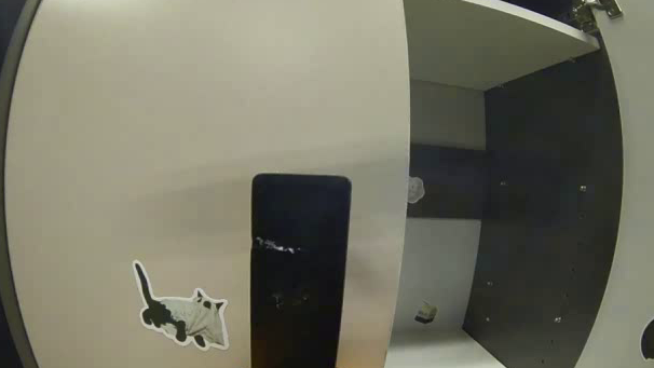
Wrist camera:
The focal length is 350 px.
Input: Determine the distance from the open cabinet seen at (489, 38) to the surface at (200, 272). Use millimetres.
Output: 348 millimetres
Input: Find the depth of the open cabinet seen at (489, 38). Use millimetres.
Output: 295 millimetres
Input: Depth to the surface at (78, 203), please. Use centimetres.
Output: 15.7 centimetres
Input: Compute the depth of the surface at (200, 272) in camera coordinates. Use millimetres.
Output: 155 millimetres
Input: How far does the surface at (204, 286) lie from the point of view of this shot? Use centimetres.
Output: 15.5 centimetres
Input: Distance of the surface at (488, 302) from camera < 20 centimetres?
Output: No
